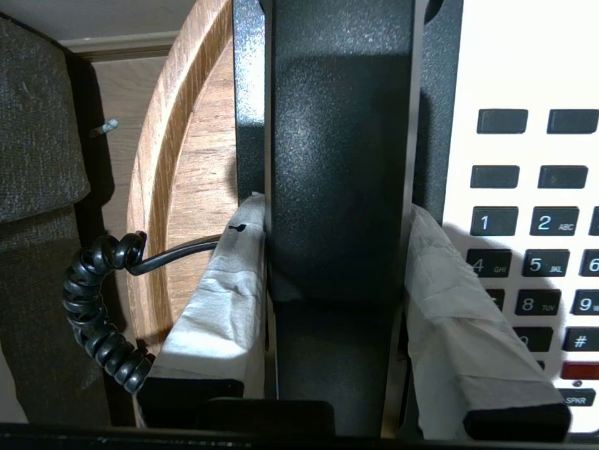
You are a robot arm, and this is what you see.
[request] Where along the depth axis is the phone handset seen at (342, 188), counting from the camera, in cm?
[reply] 11.5 cm.
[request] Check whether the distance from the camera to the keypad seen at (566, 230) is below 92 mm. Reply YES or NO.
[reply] NO.
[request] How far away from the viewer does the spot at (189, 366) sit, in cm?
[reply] 8.0 cm.
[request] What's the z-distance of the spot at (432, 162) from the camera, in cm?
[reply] 14.1 cm.
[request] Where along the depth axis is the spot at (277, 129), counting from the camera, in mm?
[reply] 113 mm.
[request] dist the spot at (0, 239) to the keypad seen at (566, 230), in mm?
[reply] 600 mm.
